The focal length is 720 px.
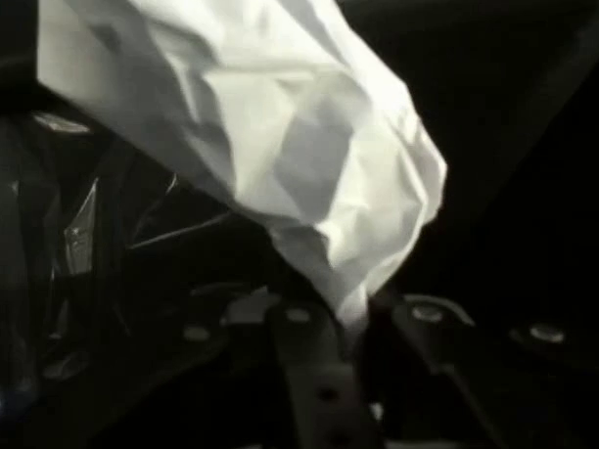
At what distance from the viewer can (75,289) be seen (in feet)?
1.648

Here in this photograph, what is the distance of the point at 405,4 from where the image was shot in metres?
0.172

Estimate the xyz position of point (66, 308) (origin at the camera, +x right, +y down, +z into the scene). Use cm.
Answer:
(-16.6, 6.1, 49.8)

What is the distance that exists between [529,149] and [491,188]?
36mm

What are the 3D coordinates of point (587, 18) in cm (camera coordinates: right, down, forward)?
(10.0, -7.3, 26.7)

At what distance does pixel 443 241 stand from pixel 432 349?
318 millimetres

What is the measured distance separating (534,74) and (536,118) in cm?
3.1

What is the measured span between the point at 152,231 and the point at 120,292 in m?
0.051

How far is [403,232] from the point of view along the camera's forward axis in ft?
0.456

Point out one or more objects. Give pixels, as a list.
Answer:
- crumpled tissue (237, 53)

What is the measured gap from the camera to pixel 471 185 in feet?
1.253

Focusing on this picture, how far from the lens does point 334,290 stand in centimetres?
13.7

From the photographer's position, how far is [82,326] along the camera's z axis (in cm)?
49.8

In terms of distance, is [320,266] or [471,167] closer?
[320,266]

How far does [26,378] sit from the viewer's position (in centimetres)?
48.2

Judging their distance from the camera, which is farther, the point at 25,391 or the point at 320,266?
the point at 25,391

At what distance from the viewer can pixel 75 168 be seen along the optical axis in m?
0.523
